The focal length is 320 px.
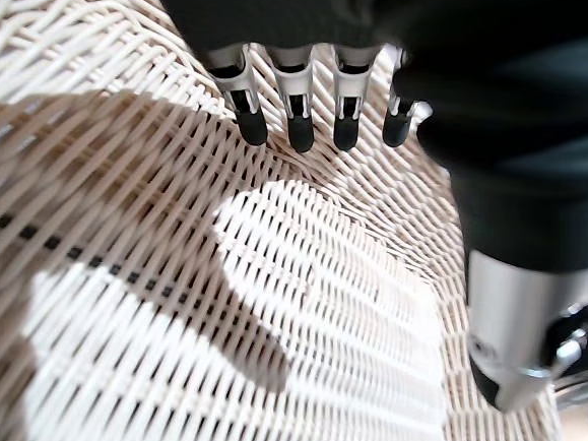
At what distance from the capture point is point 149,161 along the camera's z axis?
114mm

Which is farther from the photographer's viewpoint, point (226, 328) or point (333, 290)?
point (333, 290)

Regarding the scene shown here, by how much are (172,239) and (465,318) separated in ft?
0.718

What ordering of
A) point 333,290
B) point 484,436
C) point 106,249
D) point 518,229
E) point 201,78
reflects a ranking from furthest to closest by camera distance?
point 484,436 → point 333,290 → point 201,78 → point 106,249 → point 518,229

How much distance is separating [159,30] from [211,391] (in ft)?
0.442

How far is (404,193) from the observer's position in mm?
189

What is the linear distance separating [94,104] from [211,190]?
0.150 ft

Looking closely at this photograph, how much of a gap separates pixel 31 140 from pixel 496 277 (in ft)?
0.397

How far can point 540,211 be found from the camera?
5.1cm

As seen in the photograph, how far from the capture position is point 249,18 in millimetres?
68

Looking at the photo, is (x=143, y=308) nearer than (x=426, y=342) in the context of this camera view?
Yes

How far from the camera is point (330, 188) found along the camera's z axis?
0.601ft

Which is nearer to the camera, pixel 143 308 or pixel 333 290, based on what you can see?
pixel 143 308

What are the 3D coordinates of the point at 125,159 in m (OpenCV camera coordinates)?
(-0.055, -0.020, 0.109)

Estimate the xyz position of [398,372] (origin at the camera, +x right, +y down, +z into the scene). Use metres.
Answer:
(0.060, 0.087, 0.178)

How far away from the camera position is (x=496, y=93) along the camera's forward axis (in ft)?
0.150

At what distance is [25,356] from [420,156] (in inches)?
6.94

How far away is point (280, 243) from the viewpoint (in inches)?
5.79

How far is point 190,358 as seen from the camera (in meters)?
0.104

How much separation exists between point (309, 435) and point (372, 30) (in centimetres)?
13.7

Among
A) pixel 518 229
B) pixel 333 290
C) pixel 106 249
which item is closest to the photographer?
pixel 518 229

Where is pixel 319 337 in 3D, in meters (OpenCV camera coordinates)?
(0.012, 0.054, 0.145)

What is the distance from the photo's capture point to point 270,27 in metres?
0.069
